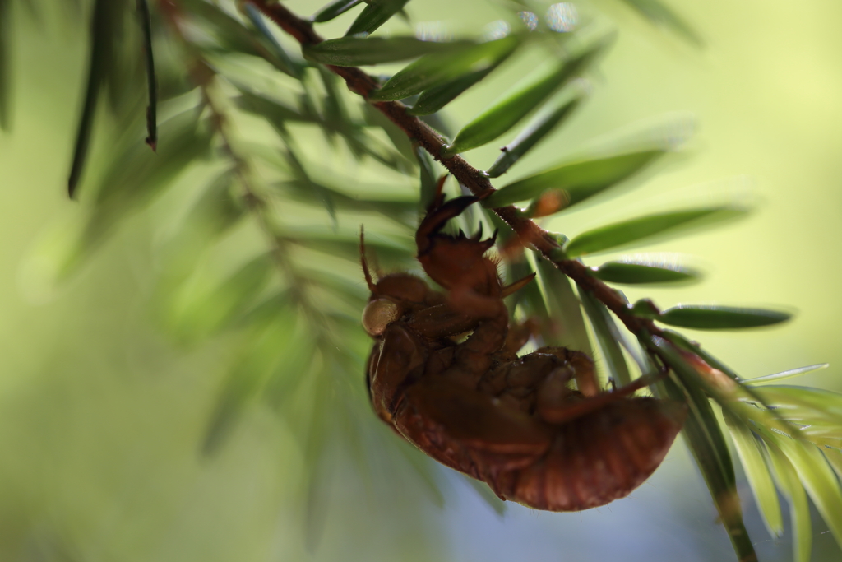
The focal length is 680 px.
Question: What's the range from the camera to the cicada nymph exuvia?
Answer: 0.052 meters.

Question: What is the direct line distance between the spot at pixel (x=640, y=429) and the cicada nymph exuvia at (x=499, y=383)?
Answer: 0.012 meters.

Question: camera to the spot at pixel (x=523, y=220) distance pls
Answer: 0.043 meters.

